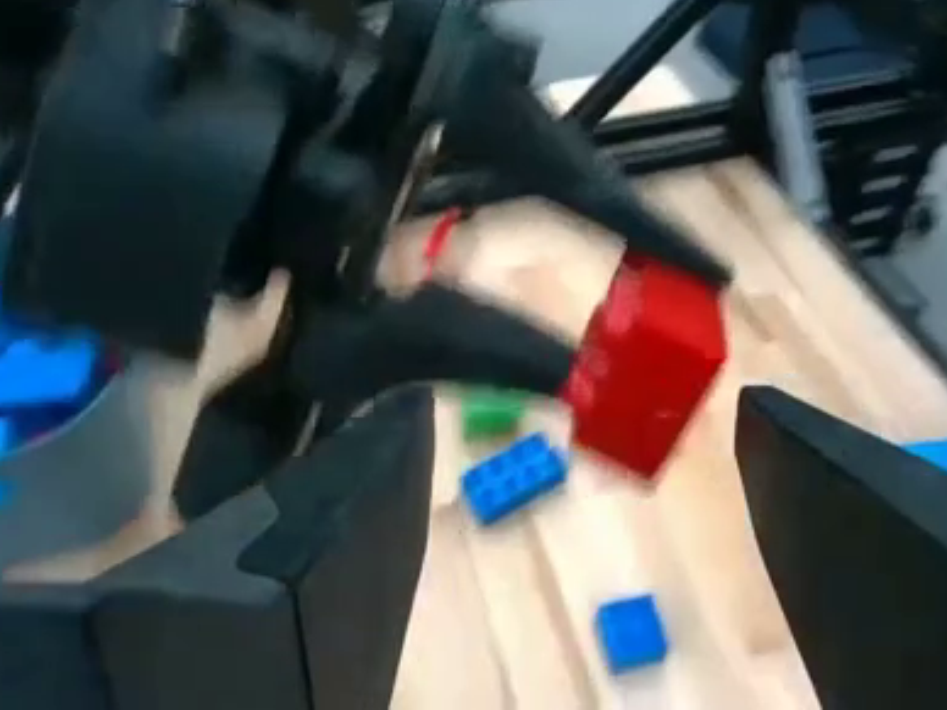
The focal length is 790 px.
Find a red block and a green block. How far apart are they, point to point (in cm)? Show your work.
Red block: pixel (652, 347), depth ≈ 15.9 cm
Green block: pixel (479, 428), depth ≈ 53.4 cm
Gap in the image plane ≈ 10.2 cm
Depth gap = 53.4 - 15.9 = 37.5 cm
Distance = √(gap in the image plane² + depth gap²) = √(10.2² + 37.5²) = 38.9 cm
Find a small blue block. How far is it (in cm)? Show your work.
Position in the image: (633, 635)
Edges: (600, 641), (659, 625)
Apparent span = √((659 - 600)² + (641 - 625)²) = 61 px
Actual span ≈ 3.3 cm
Distance = focal length × actual span / apparent span = 790 × 3.3 / 61 = 42.7 cm
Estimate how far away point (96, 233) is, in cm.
12.5
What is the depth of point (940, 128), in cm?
82.3
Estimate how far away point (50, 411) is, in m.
0.476
